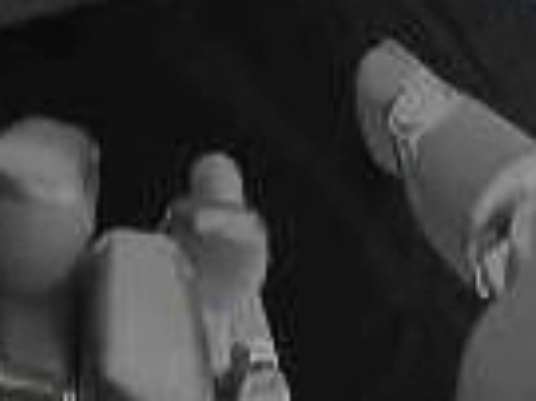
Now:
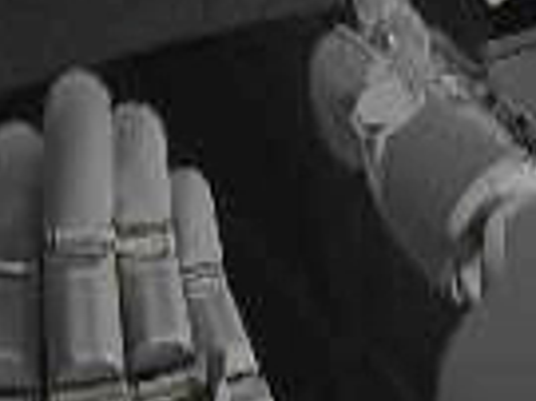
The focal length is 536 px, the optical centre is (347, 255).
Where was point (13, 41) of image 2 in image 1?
out of view
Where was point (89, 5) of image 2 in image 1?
out of view
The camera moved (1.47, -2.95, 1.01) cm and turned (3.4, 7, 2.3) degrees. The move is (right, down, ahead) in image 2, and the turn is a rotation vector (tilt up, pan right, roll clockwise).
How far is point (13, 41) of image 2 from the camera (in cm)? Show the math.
In image 1: out of view, so can't triangulate
Depth ≈ 25.0 cm
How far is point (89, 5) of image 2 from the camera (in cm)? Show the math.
In image 1: out of view, so can't triangulate
Depth ≈ 28.2 cm
